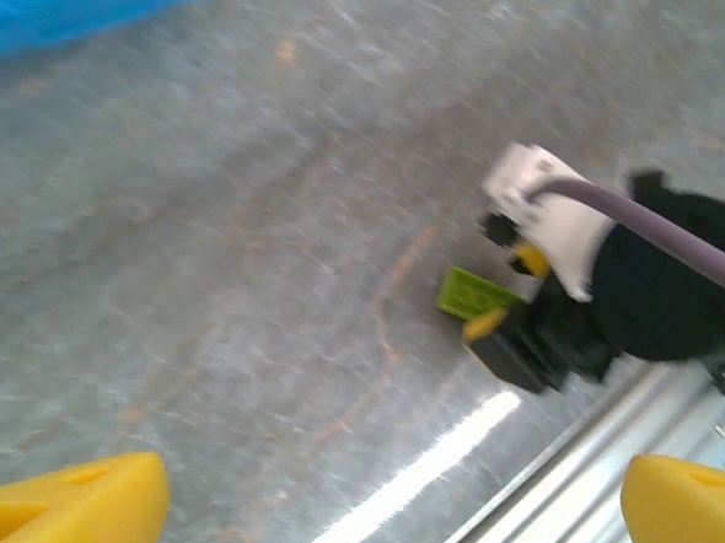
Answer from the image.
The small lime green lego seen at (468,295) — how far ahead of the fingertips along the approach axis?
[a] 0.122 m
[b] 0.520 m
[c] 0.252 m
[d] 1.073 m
c

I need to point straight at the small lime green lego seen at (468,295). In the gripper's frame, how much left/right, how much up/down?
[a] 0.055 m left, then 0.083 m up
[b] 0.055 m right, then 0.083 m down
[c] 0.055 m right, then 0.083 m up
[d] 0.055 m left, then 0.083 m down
b

